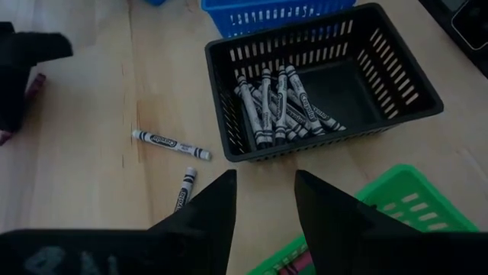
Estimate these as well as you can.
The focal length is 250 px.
Left/right direction to push the white crayon at (146, 137) to the white-wrapped crayon at (260, 137): right.
In this photo, the way the green tray at (406, 197) must go, left or right, to reach the white crayon at (146, 137) is left.
Toward the white crayon at (146, 137), the green tray at (406, 197) must move in the image in this vertical direction: up.
The vertical direction in the picture that takes the white-wrapped crayon at (260, 137) to the green tray at (406, 197) is down.
toward the green tray at (406, 197), the camera-relative depth direction for the white crayon at (146, 137): closer
